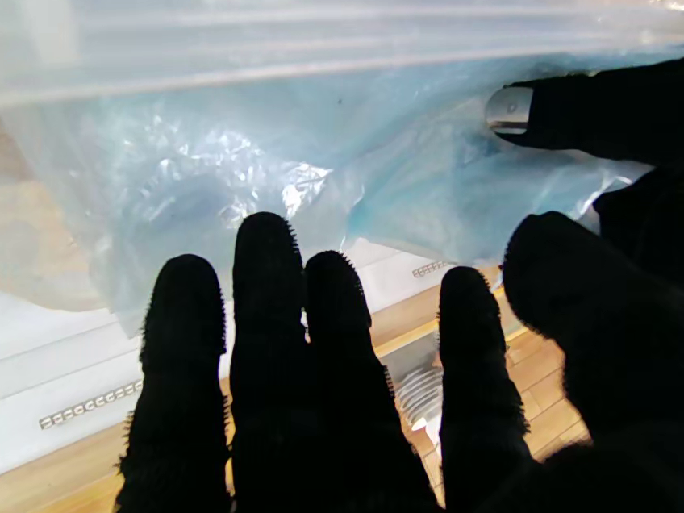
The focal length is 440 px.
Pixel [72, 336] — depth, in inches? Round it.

14 in

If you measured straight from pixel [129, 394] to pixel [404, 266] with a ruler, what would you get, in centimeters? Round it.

29 cm

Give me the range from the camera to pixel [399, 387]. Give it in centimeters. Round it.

43 cm

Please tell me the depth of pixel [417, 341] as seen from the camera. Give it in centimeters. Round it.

46 cm

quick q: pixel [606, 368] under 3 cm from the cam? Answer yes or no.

No

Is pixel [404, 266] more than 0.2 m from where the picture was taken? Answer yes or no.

Yes

